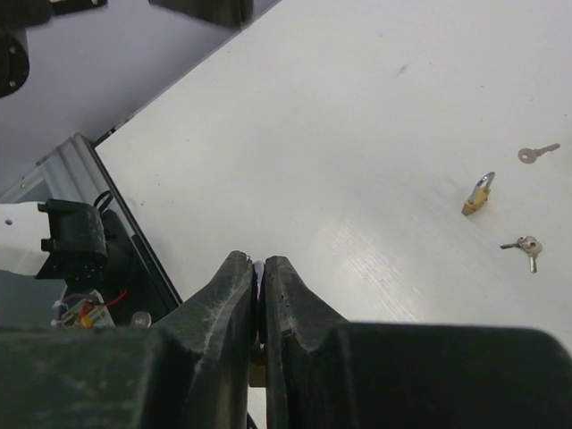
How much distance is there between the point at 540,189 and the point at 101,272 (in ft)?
1.665

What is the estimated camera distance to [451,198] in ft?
1.489

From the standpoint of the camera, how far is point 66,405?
0.094 ft

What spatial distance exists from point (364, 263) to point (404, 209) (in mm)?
80

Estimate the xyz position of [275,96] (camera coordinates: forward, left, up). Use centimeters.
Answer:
(57.7, 1.6, 17.6)

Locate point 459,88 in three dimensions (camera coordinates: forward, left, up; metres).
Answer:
(0.506, -0.223, 0.163)

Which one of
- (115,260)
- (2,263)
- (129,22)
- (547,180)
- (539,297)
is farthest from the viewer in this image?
(129,22)

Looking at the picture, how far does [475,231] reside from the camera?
43.4 cm

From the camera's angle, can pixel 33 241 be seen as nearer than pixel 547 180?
Yes

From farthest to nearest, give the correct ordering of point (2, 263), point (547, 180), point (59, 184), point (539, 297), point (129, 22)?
point (59, 184) > point (129, 22) > point (547, 180) > point (539, 297) > point (2, 263)

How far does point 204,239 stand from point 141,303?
0.115 m

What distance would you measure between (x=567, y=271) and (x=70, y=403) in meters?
0.475

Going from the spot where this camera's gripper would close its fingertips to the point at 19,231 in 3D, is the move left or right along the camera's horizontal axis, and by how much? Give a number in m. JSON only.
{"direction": "left", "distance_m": 0.255}

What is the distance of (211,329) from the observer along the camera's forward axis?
0.075 m

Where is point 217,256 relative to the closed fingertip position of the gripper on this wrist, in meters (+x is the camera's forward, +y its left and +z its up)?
(0.351, 0.079, -0.037)

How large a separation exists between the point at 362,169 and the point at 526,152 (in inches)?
7.26

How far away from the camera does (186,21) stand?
0.630m

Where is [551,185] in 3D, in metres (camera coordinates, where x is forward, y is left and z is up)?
(0.432, -0.289, 0.032)

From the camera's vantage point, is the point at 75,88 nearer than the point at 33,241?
No

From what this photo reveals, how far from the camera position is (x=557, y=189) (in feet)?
1.409

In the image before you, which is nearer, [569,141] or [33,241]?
[33,241]

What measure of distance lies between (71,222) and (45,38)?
298 mm

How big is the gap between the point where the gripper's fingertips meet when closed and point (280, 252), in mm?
334

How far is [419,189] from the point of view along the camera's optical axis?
1.533 ft

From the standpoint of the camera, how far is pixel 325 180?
503mm

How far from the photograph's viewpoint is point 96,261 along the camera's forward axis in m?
0.423

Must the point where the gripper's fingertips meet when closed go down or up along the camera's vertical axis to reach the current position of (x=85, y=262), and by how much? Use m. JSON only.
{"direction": "down", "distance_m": 0.036}
